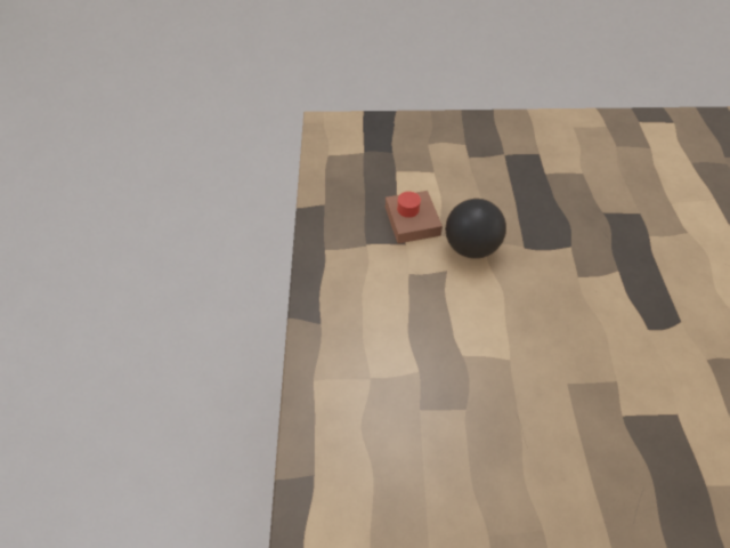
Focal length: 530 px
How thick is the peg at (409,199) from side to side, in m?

About 0.027 m.

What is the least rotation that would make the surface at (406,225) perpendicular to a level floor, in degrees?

About 89 degrees.

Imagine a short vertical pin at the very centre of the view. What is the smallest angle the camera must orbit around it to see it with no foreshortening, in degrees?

About 54 degrees.

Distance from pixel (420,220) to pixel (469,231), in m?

About 0.076 m.

